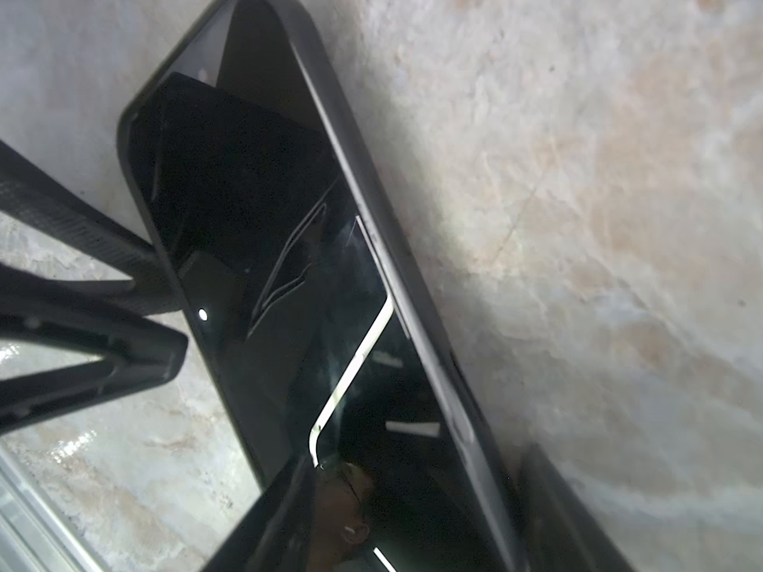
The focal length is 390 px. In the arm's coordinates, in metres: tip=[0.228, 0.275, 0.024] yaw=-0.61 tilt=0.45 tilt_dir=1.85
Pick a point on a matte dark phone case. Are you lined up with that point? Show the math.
Matte dark phone case: pixel (391, 250)
Where the gripper would land: (411, 474)
Offset right in the picture ≈ -0.004 m
Offset up in the picture ≈ 0.052 m
Picture right, in the arm's axes = (cos(yaw), sin(yaw)) = (cos(-0.61), sin(-0.61)) = (0.820, -0.573)
Picture up, in the arm's axes = (-sin(yaw), cos(yaw)) = (0.573, 0.820)
Move = offset right * picture right + offset up * picture up = -0.004 * (0.820, -0.573) + 0.052 * (0.573, 0.820) = (0.027, 0.045) m
Goal = tip + move = (0.228, 0.275) + (0.027, 0.045) = (0.255, 0.320) m
Distance to move = sqrt(0.027^2 + 0.045^2) = 0.052 m
Lined up (within 0.02 m)? 0.052 >= 0.02, so no
